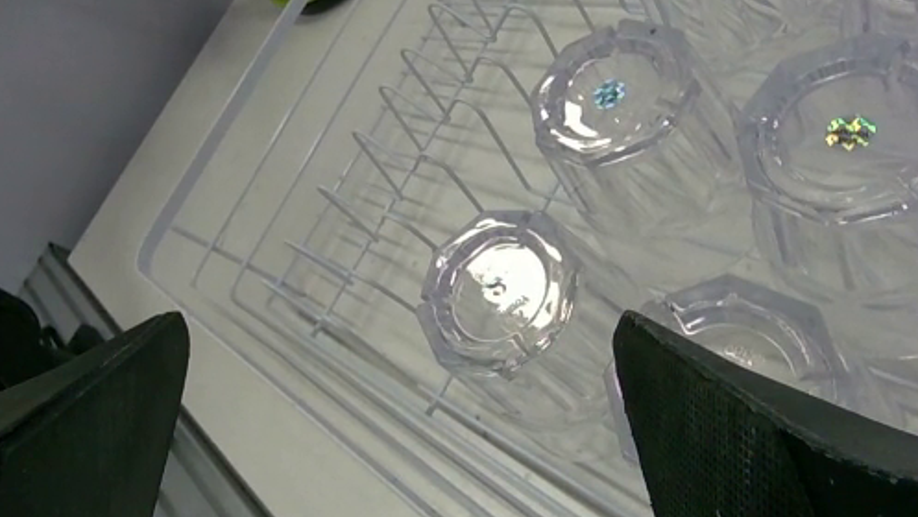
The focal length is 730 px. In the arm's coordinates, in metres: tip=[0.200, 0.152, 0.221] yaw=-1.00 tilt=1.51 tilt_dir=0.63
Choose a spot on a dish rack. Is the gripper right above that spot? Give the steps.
Dish rack: pixel (303, 224)
Where the gripper would land: (730, 502)
Error right in the picture: about -0.256 m
Error up in the picture: about 0.237 m
Picture right, in the arm's axes = (cos(yaw), sin(yaw)) = (cos(-1.00), sin(-1.00)) = (0.540, -0.841)
Picture up, in the arm's axes = (-sin(yaw), cos(yaw)) = (0.841, 0.540)
Move = error right * picture right + error up * picture up = -0.256 * (0.540, -0.841) + 0.237 * (0.841, 0.540) = (0.061, 0.343) m
New position = tip + move = (0.200, 0.152) + (0.061, 0.343) = (0.261, 0.495) m
Length of the move = sqrt(0.061^2 + 0.343^2) = 0.348 m
Lined up (within 0.02 m)? 0.348 >= 0.02, so no
